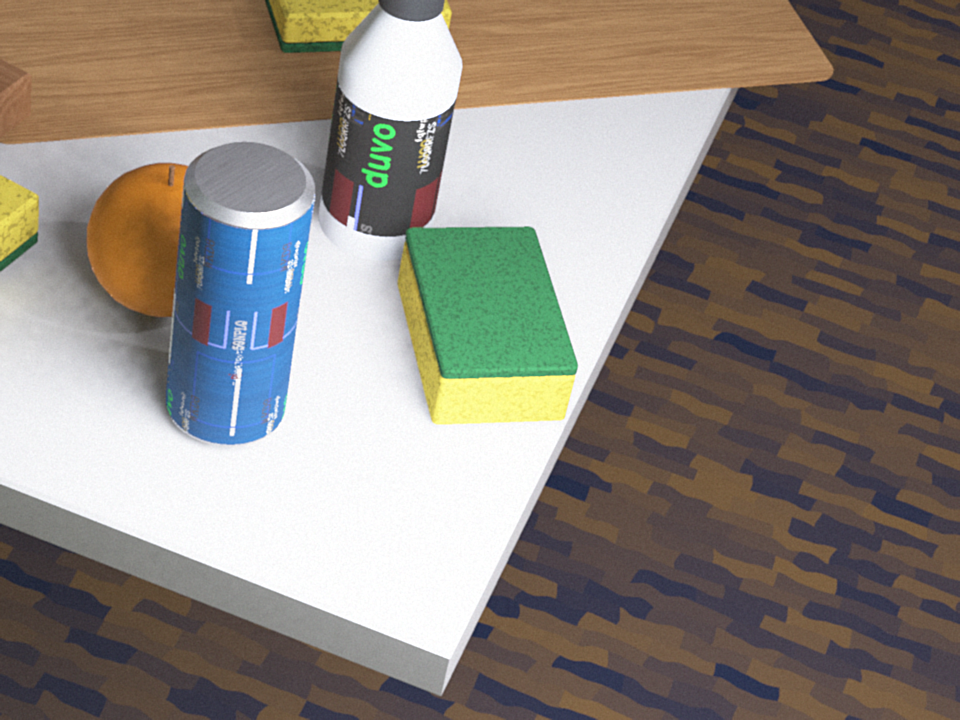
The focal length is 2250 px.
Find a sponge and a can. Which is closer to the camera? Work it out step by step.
Sponge: pixel (486, 325), depth ~ 101.2 cm
Can: pixel (237, 291), depth ~ 91.5 cm
Compare the depths: 91.5 < 101.2
Answer: can
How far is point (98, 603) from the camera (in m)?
1.759
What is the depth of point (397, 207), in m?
1.065
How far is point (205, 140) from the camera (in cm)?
113.2
